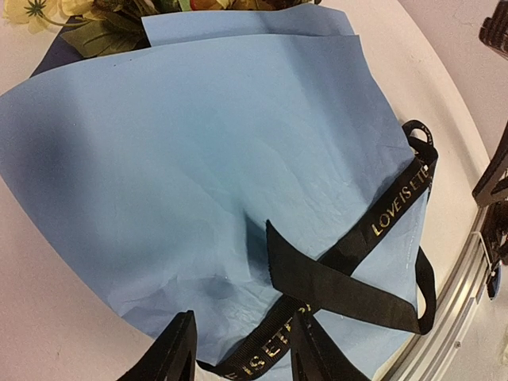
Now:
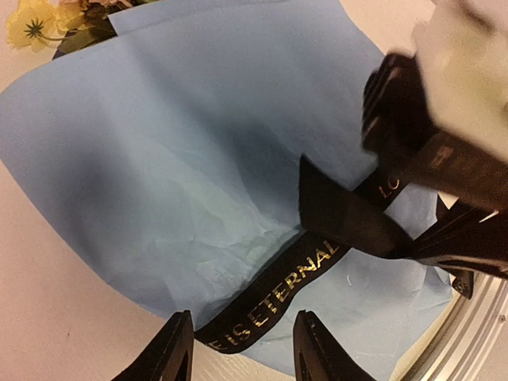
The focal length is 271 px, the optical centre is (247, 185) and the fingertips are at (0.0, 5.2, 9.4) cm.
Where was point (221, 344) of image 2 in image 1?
[237, 375]
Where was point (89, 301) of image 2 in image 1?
[82, 319]
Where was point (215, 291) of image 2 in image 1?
[231, 326]
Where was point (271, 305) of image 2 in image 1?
[282, 337]
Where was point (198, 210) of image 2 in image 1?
[218, 248]
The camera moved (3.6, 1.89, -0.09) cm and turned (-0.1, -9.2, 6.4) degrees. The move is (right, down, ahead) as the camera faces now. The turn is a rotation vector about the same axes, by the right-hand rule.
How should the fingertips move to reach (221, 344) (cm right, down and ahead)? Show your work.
In image 1: (237, 375)
Lens distortion: significant, but it mostly cancels in the depth
Corrected for the turn = (237, 375) rotated by (0.1, 9.2, -6.4) degrees = (302, 374)
Parallax in x = 302 - 221 = 81 px
Pixels from centre = 302 - 247 = 55 px
Depth = (focal length * move right - pixels from centre * move ahead) / parallax = (271 * 3.6 - 55 * (-0.09)) / 81 = (975.6 - (-4.95)) / 81 = 980.55 / 81 = 12.1 cm
Right of the camera: about -1.3 cm
Down from the camera: about 8.1 cm
Offset = (right, down, depth) - fingertips = (-1.3, 8.1, 12.1) - (0.0, 5.2, 9.4) = (-1.3, 2.9, 2.7) cm
Would closing now pinch that exact spot? no
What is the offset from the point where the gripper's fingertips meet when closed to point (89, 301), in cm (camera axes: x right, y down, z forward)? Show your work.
In image 1: (82, 319)
Lens distortion: significant, but it mostly cancels in the depth
Corrected for the turn = (82, 319) rotated by (0.1, 9.2, -6.4) degrees = (151, 322)
Parallax in x = 151 - 89 = 62 px
Pixels from centre = 151 - 247 = -96 px
Depth = (focal length * move right - pixels from centre * move ahead) / parallax = (271 * 3.6 - (-96) * (-0.09)) / 62 = (975.6 - 8.64) / 62 = 966.96 / 62 = 15.6 cm
Right of the camera: about -11.1 cm
Down from the camera: about 8.1 cm
Offset = (right, down, depth) - fingertips = (-11.1, 8.1, 15.6) - (0.0, 5.2, 9.4) = (-11.1, 2.9, 6.2) cm
Would closing now pinch that exact spot? no
